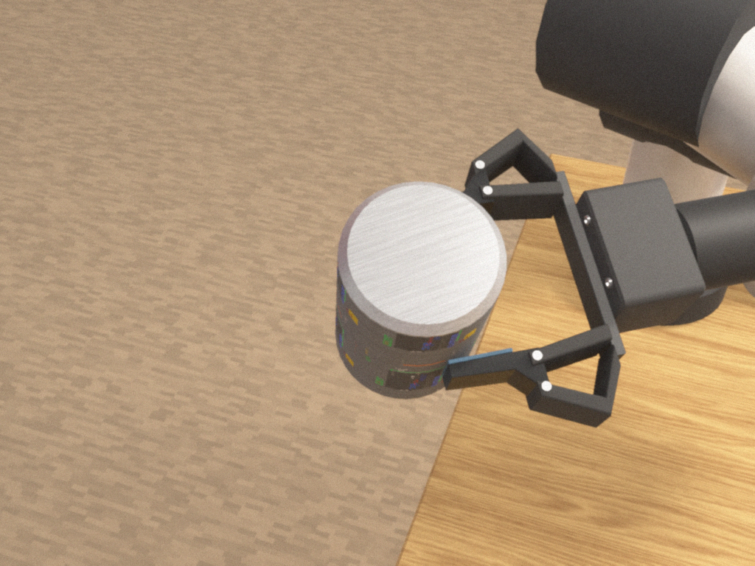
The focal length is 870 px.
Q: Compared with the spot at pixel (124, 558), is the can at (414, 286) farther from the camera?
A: No.
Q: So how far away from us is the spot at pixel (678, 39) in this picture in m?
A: 0.46
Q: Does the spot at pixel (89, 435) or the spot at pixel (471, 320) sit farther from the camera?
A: spot at pixel (89, 435)
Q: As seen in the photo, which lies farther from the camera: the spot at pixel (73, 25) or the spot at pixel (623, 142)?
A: spot at pixel (73, 25)
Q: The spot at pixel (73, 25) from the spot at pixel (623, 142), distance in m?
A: 1.94
